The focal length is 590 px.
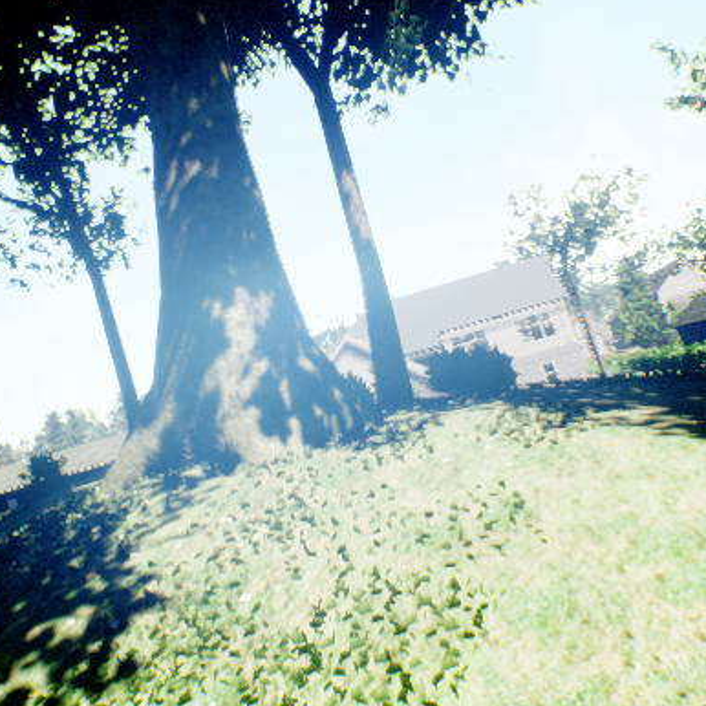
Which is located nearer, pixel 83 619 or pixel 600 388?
pixel 83 619

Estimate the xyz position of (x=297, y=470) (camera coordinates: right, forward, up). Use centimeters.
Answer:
(-79, 827, -158)

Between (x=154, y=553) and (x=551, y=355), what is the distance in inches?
1669

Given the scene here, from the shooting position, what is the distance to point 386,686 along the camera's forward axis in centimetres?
428

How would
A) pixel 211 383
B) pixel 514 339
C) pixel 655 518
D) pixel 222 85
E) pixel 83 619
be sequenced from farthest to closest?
pixel 514 339, pixel 222 85, pixel 211 383, pixel 83 619, pixel 655 518

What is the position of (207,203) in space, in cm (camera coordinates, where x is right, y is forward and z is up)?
(-245, 946, 252)

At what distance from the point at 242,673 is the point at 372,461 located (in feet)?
11.6

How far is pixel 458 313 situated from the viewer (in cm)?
4812

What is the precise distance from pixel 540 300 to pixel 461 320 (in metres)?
6.15

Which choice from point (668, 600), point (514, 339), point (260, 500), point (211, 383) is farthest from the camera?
point (514, 339)

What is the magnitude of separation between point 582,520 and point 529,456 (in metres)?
1.54

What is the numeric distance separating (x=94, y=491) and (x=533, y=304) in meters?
40.2

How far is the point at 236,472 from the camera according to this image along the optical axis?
8851mm

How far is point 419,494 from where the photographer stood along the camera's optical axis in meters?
6.80

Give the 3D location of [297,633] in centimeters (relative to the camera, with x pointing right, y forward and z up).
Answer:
(-45, 487, -217)

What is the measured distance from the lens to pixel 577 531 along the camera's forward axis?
5537 millimetres

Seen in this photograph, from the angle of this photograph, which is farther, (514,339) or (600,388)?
(514,339)

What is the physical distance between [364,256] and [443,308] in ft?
117

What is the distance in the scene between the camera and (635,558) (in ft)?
16.6

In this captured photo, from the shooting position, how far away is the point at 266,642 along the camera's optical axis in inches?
196

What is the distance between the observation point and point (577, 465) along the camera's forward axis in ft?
22.3

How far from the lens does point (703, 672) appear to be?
3895 mm

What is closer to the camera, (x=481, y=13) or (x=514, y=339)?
(x=481, y=13)
